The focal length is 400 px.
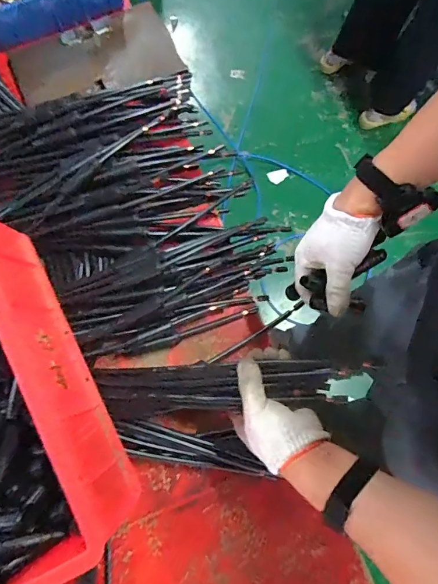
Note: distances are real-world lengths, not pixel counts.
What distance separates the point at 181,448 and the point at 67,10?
0.801 m

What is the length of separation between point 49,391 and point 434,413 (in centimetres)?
43.4

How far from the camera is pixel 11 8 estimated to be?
2.352 feet

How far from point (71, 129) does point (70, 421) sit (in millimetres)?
472

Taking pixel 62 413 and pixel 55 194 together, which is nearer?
pixel 62 413

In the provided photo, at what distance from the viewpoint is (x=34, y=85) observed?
0.777 m

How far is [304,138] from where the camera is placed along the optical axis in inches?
66.17

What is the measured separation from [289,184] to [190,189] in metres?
1.035

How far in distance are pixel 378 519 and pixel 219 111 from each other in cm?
158.8

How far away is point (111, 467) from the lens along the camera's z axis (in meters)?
0.484

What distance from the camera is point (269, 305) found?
2.147ft

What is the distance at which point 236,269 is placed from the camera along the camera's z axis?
0.641 m

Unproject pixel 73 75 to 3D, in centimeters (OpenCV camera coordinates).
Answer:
(-27.6, -41.1, 75.4)

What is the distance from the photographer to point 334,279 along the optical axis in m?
0.492

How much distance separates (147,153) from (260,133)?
3.706 feet

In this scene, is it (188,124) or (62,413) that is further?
(188,124)

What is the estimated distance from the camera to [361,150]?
1714 mm

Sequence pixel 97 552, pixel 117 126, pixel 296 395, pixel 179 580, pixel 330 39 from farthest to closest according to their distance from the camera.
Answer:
1. pixel 330 39
2. pixel 117 126
3. pixel 179 580
4. pixel 296 395
5. pixel 97 552

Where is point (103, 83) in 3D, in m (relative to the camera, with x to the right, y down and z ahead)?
(-0.213, -0.388, 0.737)

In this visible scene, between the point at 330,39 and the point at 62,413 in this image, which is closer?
the point at 62,413

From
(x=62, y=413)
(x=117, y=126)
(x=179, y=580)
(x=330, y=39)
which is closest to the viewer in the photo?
(x=62, y=413)

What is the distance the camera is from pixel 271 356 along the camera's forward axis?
51.4 centimetres

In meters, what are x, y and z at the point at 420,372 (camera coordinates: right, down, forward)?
(0.246, 0.098, 0.497)
